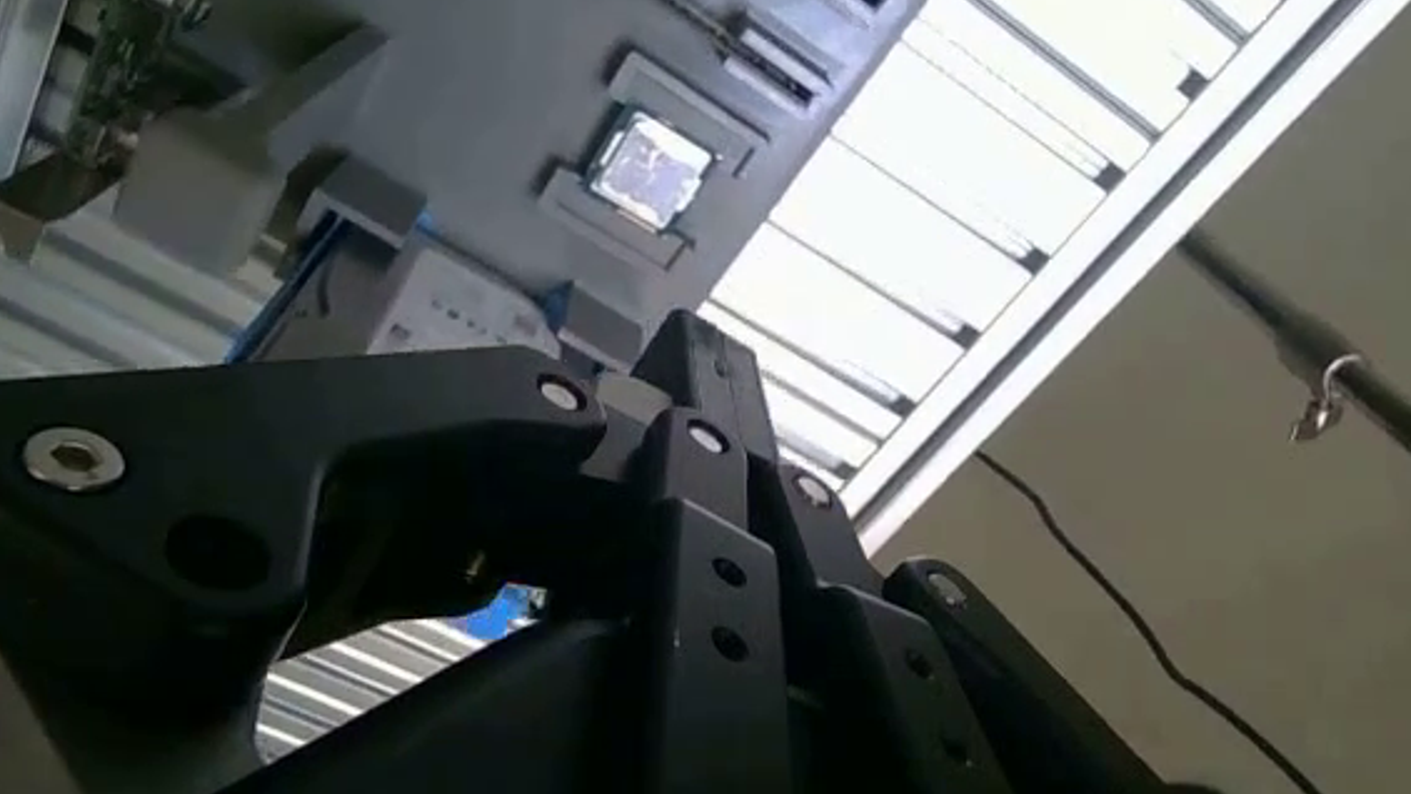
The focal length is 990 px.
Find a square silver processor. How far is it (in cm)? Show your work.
Location: (648, 173)
Edges: (606, 145), (692, 197)
Apparent size = sqrt((692 - 606)**2 + (197 - 145)**2) = 100 px
Real size ~ 3.4 cm
Depth = focal length * real size / apparent size = 990 * 3.4 / 100 = 33.7 cm
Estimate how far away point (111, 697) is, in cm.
6.7
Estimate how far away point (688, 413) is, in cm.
12.2
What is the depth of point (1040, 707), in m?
0.100
